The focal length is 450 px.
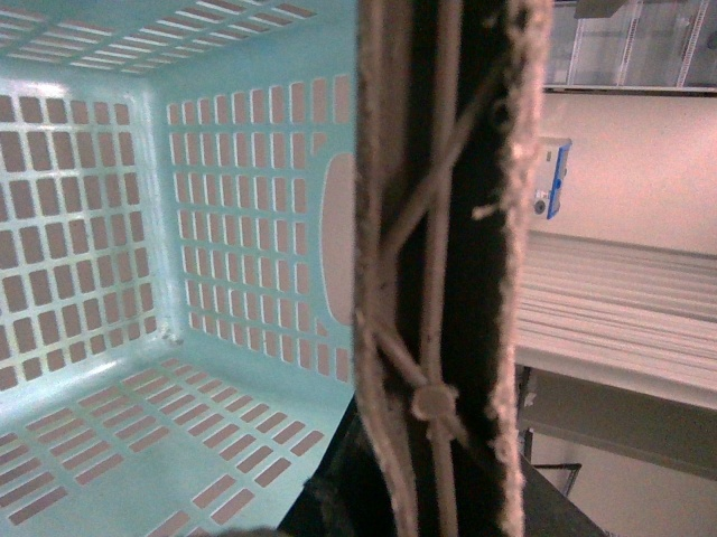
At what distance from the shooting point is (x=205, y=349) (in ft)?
1.12

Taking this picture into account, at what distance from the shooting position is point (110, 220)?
0.975 feet

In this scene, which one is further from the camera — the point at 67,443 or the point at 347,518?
the point at 67,443

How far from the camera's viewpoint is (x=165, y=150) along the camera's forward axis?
1.007ft

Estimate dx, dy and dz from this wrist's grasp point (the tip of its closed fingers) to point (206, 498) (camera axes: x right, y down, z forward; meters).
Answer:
(-0.090, 0.099, 0.131)

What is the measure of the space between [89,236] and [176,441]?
14.3 cm

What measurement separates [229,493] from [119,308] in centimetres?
15.9

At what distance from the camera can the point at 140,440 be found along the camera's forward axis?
10.52 inches

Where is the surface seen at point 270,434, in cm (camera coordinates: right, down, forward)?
(-5.4, 9.8, 27.4)

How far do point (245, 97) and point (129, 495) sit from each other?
22.8 cm

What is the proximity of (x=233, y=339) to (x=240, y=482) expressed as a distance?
0.11m

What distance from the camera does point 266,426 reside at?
28.0 cm

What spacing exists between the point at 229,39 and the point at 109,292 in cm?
18.6

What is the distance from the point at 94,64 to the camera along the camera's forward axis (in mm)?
259

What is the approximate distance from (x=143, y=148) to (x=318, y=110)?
14.1cm

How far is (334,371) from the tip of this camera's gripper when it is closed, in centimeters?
19.1

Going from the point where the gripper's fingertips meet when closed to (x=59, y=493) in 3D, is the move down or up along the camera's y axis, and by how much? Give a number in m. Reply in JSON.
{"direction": "down", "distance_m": 0.096}

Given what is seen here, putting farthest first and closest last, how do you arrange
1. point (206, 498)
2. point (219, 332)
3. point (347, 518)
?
point (219, 332) > point (206, 498) > point (347, 518)

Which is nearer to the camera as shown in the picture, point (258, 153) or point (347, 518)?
point (347, 518)

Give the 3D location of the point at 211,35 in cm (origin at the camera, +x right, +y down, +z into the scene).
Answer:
(-7.5, -12.2, 22.6)

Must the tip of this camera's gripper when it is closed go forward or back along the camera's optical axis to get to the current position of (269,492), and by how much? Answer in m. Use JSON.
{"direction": "forward", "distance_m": 0.133}

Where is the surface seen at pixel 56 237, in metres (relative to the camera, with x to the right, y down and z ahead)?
(-0.186, -0.023, 0.274)

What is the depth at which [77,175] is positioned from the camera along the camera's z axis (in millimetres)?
276

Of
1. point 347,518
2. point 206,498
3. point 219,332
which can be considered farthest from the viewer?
point 219,332

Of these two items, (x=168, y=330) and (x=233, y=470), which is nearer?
(x=233, y=470)

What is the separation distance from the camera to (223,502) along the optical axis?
230 mm

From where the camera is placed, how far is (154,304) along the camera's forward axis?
1.101ft
